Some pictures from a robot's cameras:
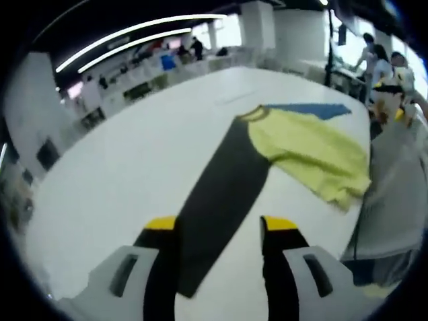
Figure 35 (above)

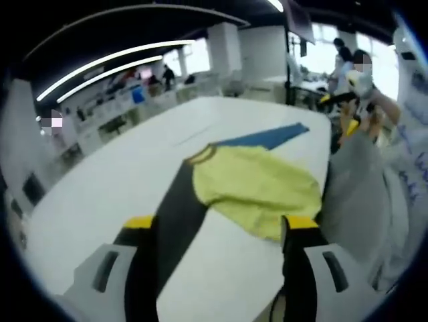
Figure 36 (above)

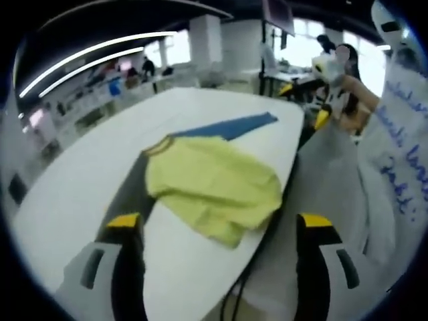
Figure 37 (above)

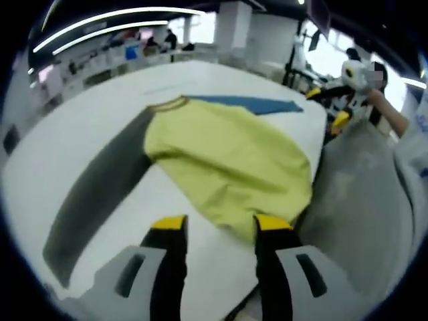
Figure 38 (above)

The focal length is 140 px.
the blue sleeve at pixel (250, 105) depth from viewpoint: 43.3 centimetres
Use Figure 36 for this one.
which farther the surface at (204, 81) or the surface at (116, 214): the surface at (204, 81)
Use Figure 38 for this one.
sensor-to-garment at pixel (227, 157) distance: 23.8 centimetres
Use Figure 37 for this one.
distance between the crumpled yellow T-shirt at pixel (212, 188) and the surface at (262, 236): 14.5 centimetres
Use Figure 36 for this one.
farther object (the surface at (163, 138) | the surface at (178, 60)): the surface at (178, 60)
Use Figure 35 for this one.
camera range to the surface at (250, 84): 68.7 centimetres
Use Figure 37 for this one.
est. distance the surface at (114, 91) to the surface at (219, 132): 227.6 centimetres
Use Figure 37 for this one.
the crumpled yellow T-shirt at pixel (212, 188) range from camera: 30.4 centimetres
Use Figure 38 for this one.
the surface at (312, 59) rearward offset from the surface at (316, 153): 229.7 centimetres
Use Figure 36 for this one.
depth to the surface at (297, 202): 28.3 centimetres
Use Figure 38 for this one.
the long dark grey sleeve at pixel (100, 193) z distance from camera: 16.2 centimetres
